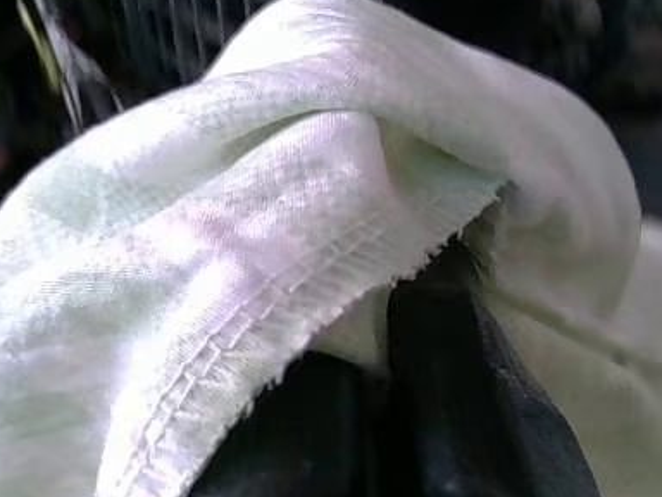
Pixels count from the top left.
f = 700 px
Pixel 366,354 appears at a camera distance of 3 inches.
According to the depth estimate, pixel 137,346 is 3 inches from the camera.
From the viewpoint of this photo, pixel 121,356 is 3 inches away.
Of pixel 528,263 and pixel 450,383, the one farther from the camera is pixel 528,263.
